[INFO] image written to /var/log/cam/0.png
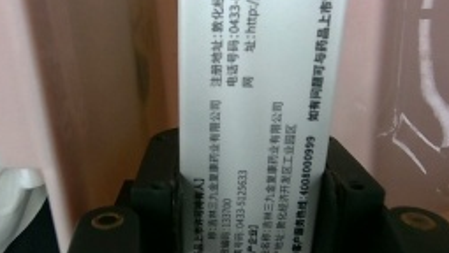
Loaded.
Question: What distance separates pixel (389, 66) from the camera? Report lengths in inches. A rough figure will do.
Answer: 7

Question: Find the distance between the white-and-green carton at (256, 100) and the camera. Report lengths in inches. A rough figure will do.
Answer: 3

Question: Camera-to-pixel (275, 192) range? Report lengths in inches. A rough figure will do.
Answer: 3

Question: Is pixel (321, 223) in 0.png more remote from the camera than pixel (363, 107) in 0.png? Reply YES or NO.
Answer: NO.

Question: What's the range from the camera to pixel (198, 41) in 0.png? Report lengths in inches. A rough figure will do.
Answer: 3

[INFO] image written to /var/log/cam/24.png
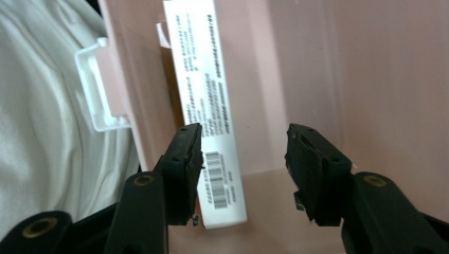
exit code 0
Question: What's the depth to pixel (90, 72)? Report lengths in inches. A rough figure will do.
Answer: 5

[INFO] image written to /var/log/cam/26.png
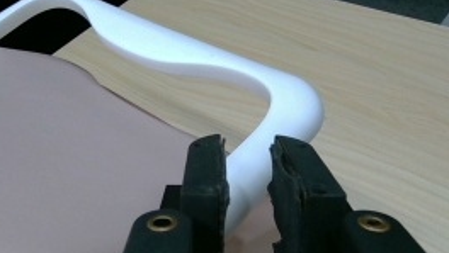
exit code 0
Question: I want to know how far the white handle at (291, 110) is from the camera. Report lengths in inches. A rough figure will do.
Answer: 5

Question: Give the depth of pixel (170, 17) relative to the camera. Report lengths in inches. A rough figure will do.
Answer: 23

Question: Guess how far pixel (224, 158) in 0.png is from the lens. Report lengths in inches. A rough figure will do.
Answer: 3

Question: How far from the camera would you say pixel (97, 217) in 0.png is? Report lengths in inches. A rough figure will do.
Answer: 3

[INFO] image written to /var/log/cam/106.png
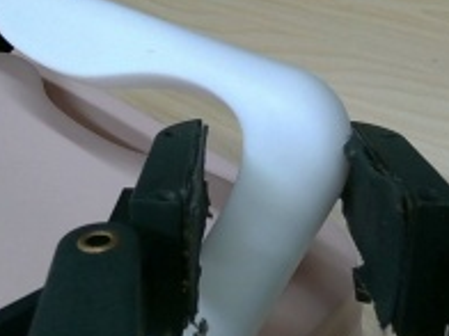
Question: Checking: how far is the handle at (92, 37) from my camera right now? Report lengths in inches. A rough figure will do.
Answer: 6

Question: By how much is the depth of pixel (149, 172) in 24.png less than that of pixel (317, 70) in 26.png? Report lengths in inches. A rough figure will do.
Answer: 15

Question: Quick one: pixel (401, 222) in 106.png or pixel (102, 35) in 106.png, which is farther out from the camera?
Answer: pixel (102, 35) in 106.png

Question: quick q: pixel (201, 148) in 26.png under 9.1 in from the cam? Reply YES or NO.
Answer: YES.

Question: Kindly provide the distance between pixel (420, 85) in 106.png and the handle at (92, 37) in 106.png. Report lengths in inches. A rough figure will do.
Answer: 10

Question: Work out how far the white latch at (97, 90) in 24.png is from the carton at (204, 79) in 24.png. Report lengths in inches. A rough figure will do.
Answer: 2

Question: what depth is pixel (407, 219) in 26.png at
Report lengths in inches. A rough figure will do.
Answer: 12

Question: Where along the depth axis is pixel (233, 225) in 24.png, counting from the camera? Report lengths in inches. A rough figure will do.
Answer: 6

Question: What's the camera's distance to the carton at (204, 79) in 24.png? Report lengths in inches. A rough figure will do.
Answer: 5

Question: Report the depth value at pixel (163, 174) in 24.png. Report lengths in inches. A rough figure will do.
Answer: 3

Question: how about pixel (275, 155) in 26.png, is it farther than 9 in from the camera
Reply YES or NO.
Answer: NO.

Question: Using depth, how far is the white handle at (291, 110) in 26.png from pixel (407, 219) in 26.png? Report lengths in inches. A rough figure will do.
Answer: 10

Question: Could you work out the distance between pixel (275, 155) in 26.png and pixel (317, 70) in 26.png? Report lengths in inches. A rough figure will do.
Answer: 15

